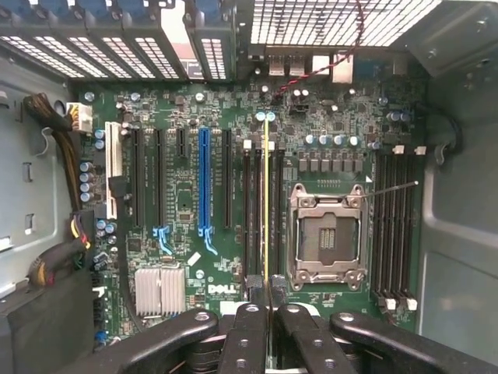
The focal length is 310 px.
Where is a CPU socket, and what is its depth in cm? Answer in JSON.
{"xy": [327, 231], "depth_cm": 29.1}
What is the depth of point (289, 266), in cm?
29.4
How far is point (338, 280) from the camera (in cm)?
29.3
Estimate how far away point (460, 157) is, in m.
0.252
